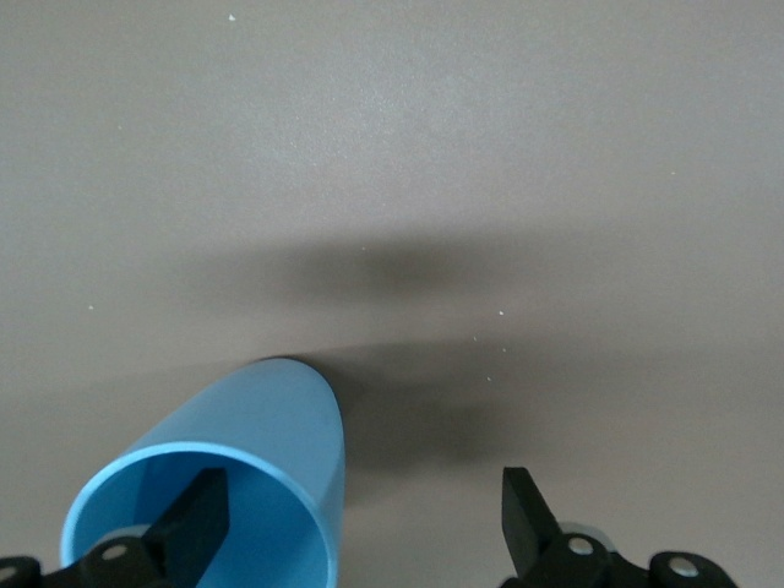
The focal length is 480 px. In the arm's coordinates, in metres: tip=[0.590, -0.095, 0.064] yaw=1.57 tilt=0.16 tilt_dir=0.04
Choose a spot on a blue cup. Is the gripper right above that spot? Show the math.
Blue cup: pixel (244, 455)
Spot straight below the gripper: (372, 397)
Gap right in the image ~ -0.030 m
Gap up in the image ~ 0.029 m (measured in the arm's xy plane; from this camera angle, the point appears below the landing spot)
Image right, in the arm's axes = (cos(yaw), sin(yaw)) = (cos(1.57), sin(1.57)) = (0.001, 1.000)
Image up, in the arm's axes = (-sin(yaw), cos(yaw)) = (-1.000, 0.001)
Move = gap right * image right + gap up * image up = -0.030 * (0.001, 1.000) + 0.029 * (-1.000, 0.001) = (-0.029, -0.030) m
New position = tip + move = (0.590, -0.095) + (-0.029, -0.030) = (0.561, -0.125) m
Length of the move = sqrt((-0.029)**2 + (-0.030)**2) = 0.042 m
Lined up (within 0.02 m)? 0.042 >= 0.02, so no
